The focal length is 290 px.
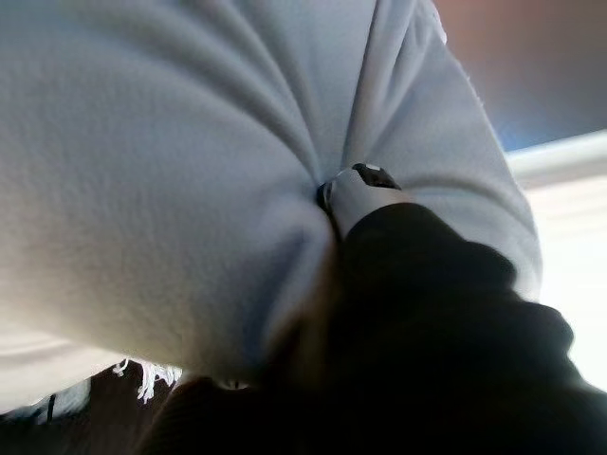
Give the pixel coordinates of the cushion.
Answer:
(171,143)

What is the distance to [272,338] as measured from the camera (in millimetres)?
57

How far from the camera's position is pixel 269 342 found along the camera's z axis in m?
0.057

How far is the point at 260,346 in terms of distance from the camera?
0.056m
